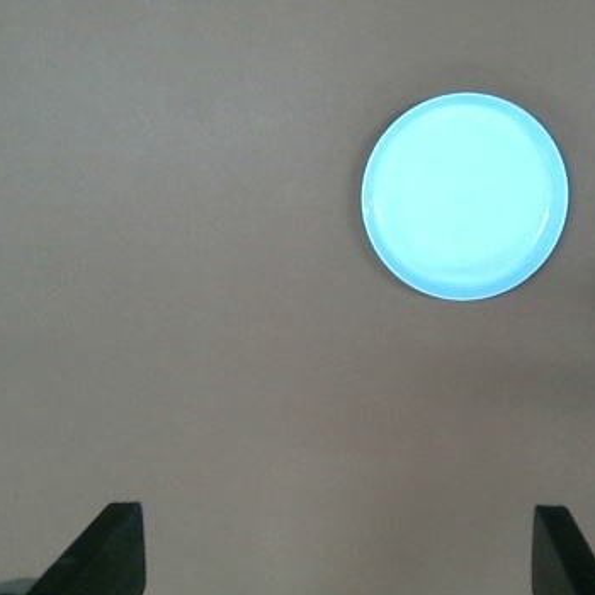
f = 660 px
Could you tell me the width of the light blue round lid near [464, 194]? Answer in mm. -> 185
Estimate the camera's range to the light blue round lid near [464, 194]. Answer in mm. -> 606
